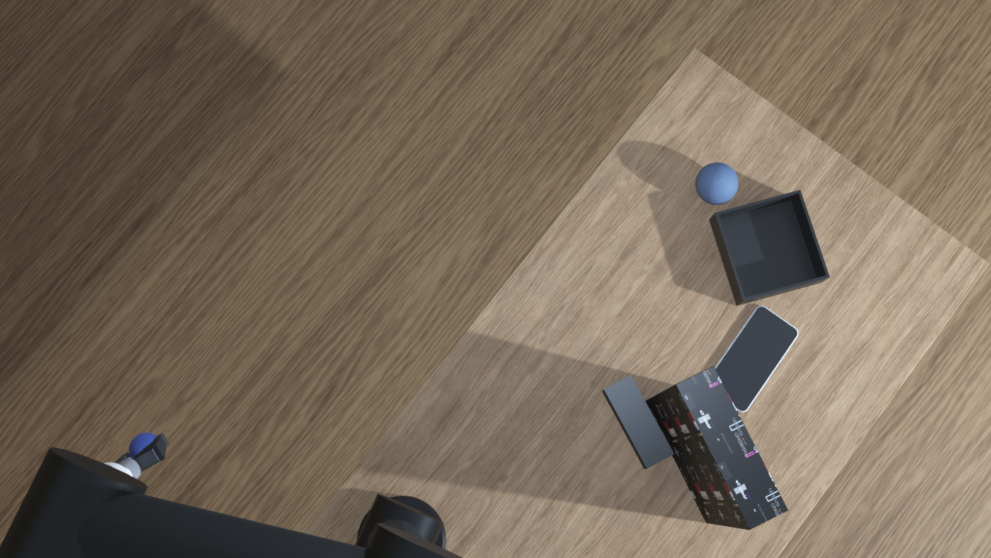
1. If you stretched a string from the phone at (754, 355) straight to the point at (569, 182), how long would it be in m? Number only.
1.10
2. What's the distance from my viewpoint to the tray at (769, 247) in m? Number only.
1.75
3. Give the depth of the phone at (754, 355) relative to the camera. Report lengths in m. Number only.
1.72
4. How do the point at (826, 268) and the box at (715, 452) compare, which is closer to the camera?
box at (715, 452)
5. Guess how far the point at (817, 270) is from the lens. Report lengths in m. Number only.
1.73
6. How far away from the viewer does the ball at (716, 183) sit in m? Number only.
1.71
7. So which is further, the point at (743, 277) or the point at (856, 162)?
point at (856, 162)
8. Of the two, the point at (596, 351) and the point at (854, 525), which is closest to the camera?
point at (596, 351)
